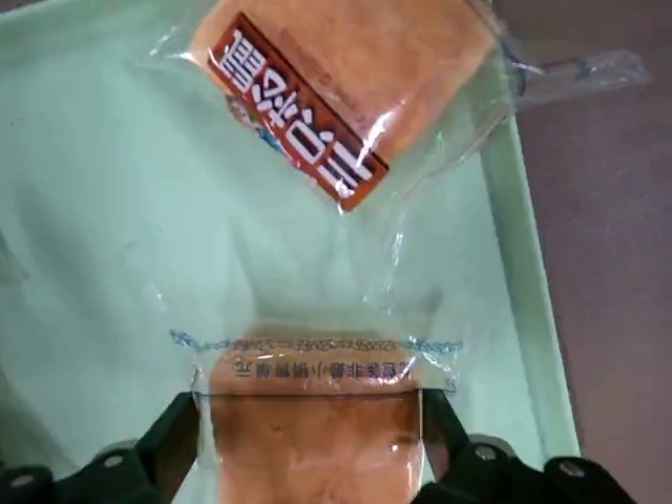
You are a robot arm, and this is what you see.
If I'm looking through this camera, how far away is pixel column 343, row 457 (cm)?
14.2 centimeters

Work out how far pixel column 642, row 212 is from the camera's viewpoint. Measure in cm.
17.0 centimeters

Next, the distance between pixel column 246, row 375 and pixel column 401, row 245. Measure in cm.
8.1 centimeters

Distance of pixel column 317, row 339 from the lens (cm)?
17.0 centimeters

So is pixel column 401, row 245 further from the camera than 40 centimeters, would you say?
No

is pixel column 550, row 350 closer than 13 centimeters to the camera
No

